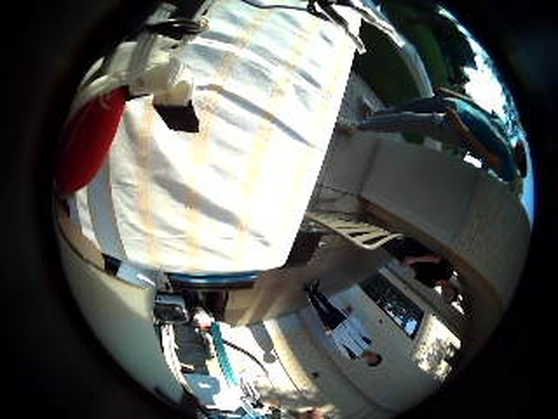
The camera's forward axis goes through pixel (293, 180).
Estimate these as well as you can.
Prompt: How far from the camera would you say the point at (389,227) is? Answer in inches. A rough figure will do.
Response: Around 55 in

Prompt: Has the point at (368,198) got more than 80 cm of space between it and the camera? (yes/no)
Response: Yes

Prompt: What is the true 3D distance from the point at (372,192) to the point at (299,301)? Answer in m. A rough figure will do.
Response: Around 2.24 m

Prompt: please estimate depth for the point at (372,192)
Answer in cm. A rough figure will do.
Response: Around 137 cm

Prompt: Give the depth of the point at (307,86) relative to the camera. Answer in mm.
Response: Around 134 mm

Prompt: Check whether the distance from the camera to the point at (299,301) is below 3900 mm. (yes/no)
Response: Yes

